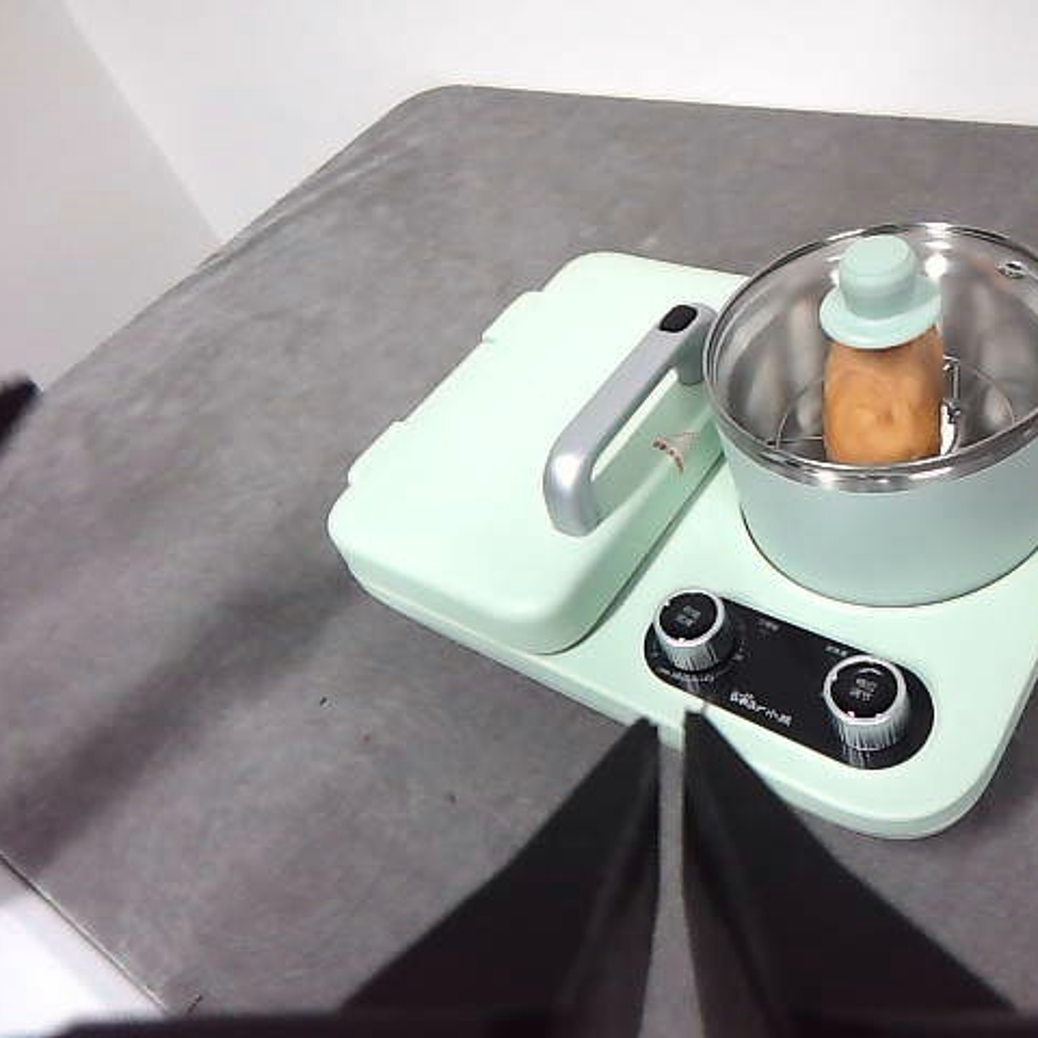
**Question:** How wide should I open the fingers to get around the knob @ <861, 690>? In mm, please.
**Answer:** 32 mm

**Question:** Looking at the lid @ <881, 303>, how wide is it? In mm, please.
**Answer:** 42 mm

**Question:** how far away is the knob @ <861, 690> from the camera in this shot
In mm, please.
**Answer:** 390 mm

